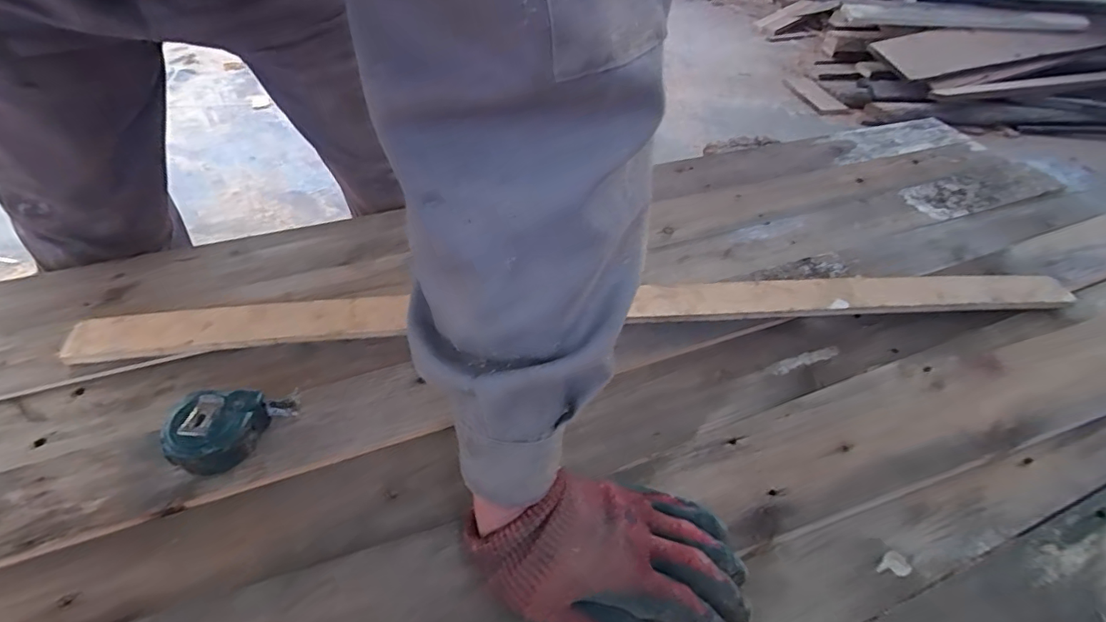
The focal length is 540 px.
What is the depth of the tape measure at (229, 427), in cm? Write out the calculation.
Edge pixels: (169, 416), (296, 415)
Real size: about 10.1 cm
Apparent size = sqrt((296 - 169)^2 + (416 - 415)^2) = 127 px
Distance = focal length * real size / apparent size = 540 * 10.1 / 127 = 42.9 cm
